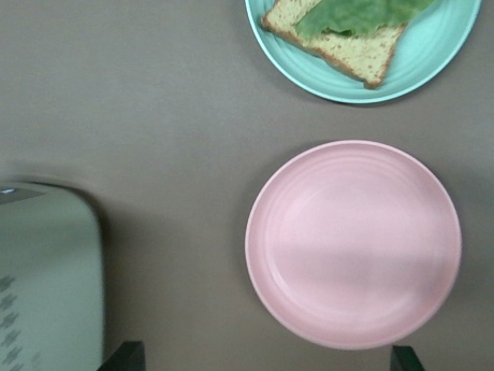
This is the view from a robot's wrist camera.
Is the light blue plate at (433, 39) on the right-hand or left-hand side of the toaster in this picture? right
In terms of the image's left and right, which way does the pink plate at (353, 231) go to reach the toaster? left
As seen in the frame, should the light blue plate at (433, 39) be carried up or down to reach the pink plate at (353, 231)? down
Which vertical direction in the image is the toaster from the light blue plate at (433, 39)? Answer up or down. down
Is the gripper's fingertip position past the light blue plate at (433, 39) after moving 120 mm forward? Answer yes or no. no
